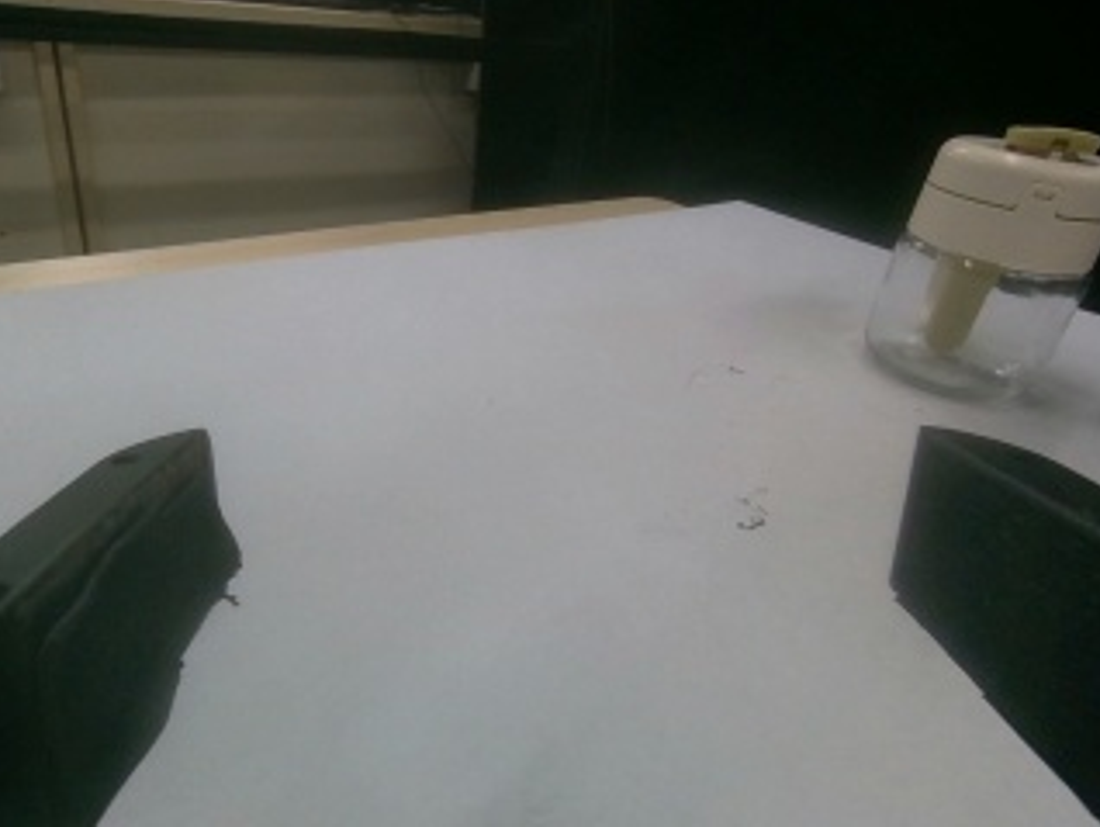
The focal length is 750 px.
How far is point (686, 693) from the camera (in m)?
0.20
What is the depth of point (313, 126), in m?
1.59
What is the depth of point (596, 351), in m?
0.38
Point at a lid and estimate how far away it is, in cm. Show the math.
Position in the image: (1022, 198)
Opposite edges: (1003, 263), (1040, 129)
Span in the image = √((1040 - 1003)² + (263 - 129)²) = 139 px
Real span ≈ 6.2 cm
Depth = focal length × real span / span in the image = 750 × 6.2 / 139 = 33.5 cm
